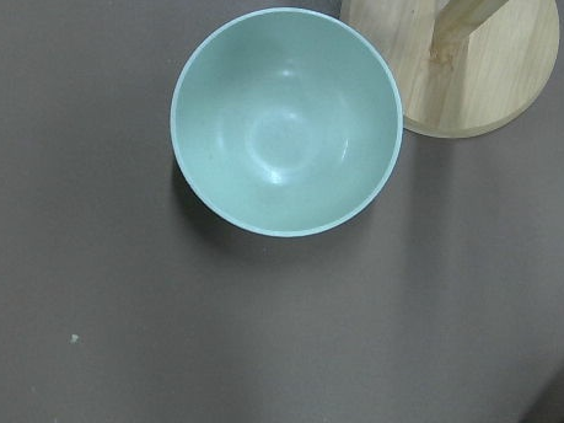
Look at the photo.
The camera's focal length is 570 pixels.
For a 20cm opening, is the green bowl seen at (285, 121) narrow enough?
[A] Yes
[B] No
[A]
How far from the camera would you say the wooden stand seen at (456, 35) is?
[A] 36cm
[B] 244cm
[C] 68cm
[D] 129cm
[A]
